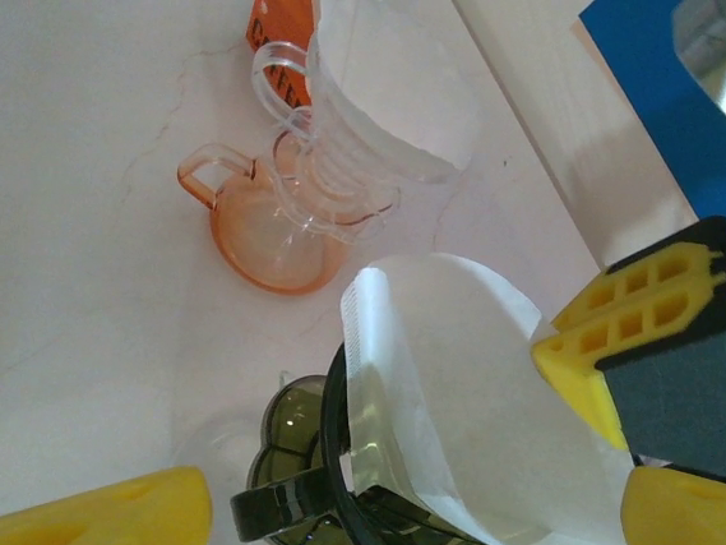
To push the dark green translucent dripper at (x=383, y=536) toward the handle at (x=195, y=188), which side of the dark green translucent dripper at (x=383, y=536) does my hand go on, right or left, from the camera's view? -> right
If this image were rotated a full 360 degrees, on which side of the handle at (x=195, y=188) would the dark green translucent dripper at (x=383, y=536) be, right or left? -> right
Suppose a depth sensor read the dark green translucent dripper at (x=383, y=536) as exactly as far away as the handle at (x=195, y=188), and the reading for the handle at (x=195, y=188) was accurate. Was the reading for the dark green translucent dripper at (x=383, y=536) too high or too low? -> too high
